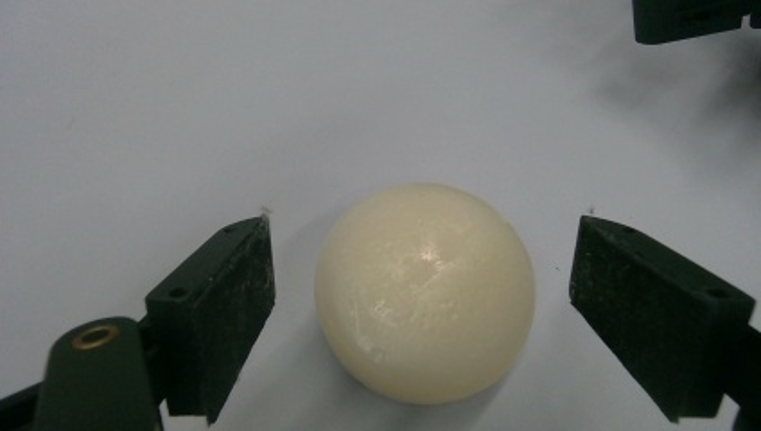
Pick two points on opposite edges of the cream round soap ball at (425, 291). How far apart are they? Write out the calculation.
Actual size ≈ 6.3 cm
Edges: (425, 185), (425, 403)
Size in the image = 403 − 185 = 218 px
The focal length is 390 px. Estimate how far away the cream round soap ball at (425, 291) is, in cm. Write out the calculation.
Depth = focal length × actual size ÷ size in the image = 390 × 6.3 ÷ 218 = 11.3 cm
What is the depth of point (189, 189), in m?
0.16
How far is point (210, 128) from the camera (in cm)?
18.0
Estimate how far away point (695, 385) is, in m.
0.07
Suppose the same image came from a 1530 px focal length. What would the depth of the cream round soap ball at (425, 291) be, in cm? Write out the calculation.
Depth = focal length × actual size ÷ size in the image = 1530 × 6.3 ÷ 218 = 44.2 cm
